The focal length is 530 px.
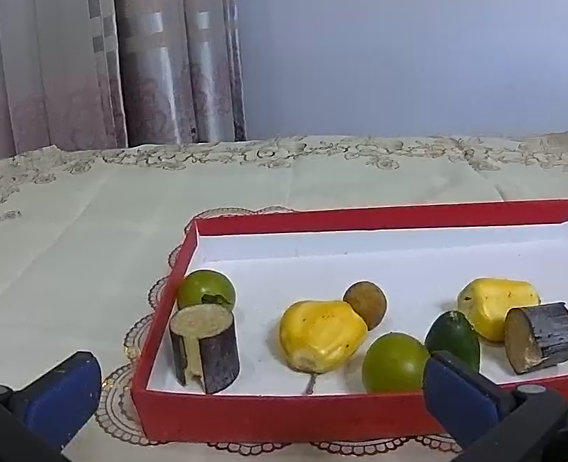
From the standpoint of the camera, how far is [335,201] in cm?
48.5

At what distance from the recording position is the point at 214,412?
0.218 metres

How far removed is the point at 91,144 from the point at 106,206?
0.427m

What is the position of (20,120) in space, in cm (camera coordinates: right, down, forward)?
(-46.8, -19.7, 84.0)

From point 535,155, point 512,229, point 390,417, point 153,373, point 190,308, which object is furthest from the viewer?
point 535,155

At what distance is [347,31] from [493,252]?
0.967m

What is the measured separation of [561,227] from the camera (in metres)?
0.378

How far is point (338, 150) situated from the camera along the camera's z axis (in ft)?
2.049

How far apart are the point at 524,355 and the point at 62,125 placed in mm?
829

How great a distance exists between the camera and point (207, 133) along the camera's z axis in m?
1.175

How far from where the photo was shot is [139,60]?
0.923 metres

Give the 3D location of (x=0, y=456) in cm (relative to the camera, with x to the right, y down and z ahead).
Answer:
(-4.3, 3.4, 6.6)

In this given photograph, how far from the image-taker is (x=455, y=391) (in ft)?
0.369

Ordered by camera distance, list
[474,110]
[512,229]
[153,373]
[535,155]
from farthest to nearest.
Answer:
[474,110], [535,155], [512,229], [153,373]

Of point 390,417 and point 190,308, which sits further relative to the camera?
point 190,308

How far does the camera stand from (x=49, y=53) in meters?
0.812

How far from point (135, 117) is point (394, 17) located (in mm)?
633

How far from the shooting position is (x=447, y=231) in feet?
1.241

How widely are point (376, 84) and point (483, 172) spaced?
732 millimetres

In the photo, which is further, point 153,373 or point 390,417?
point 153,373

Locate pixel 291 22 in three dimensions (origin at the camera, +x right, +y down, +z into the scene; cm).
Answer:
(2.1, -52.7, 126.0)

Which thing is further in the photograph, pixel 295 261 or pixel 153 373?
pixel 295 261

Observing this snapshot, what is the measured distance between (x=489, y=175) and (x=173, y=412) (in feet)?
1.449
